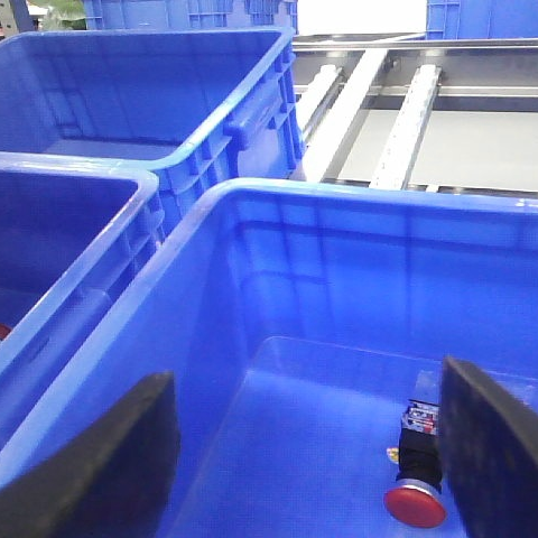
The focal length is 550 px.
the blue crate at pixel (303, 307) forward offset from fingertips along the gripper's axis (millimeters): 294
wrist-cam vertical offset from the gripper axis to the round red cap at pixel (409, 504) (millimeters; use signs: + is up): -182
end effector to the round red cap at pixel (409, 504) axial (millimeters): 156
the round red cap at pixel (409, 504) lateral side relative to the gripper: right
